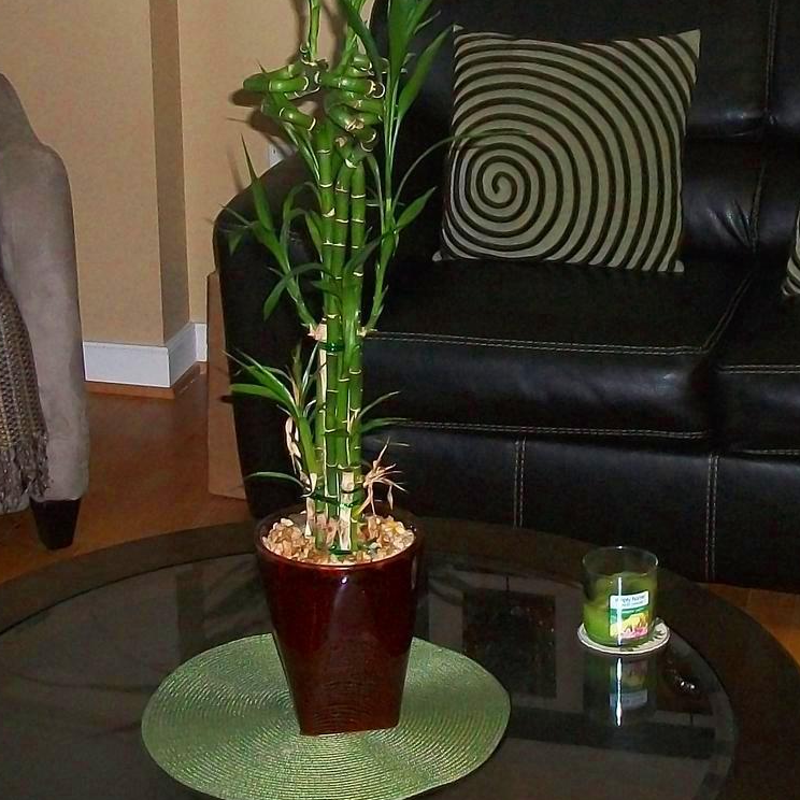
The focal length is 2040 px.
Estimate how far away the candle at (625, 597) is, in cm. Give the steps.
Opposite edges: (620, 546), (620, 649)
Real size ≈ 11.0 cm
Size in pixels = 649 - 546 = 103 px
Depth = focal length * real size / size in pixels = 2040 * 11.0 / 103 = 217.9 cm
